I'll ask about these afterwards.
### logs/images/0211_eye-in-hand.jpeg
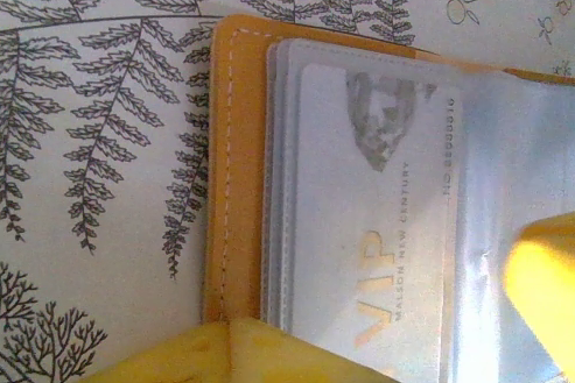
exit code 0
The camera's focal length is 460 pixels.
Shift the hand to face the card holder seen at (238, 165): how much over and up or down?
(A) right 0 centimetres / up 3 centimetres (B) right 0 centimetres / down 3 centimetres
A
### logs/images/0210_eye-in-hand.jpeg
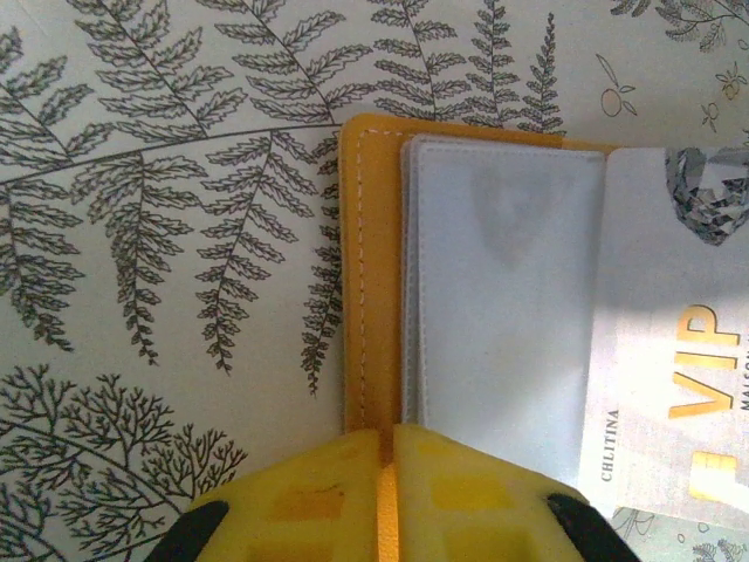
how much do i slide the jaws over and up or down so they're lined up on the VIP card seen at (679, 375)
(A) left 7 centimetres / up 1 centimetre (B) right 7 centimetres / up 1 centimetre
B
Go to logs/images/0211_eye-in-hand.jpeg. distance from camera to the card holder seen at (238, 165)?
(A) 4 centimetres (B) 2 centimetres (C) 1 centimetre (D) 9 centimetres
D
